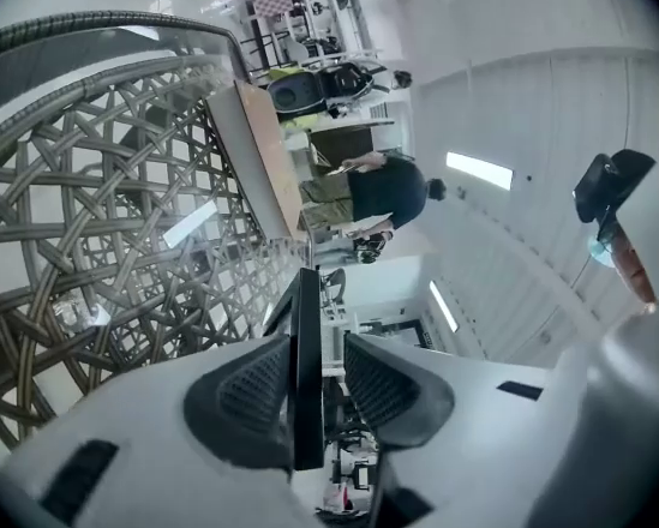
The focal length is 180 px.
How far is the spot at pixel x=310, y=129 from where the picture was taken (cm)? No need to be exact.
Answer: 443
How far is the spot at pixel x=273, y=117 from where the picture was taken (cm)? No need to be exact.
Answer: 24
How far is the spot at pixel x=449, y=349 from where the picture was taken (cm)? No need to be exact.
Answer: 371
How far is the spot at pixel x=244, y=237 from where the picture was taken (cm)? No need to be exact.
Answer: 24
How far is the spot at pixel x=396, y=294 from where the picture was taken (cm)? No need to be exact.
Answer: 452
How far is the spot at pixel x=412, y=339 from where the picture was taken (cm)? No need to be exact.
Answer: 491
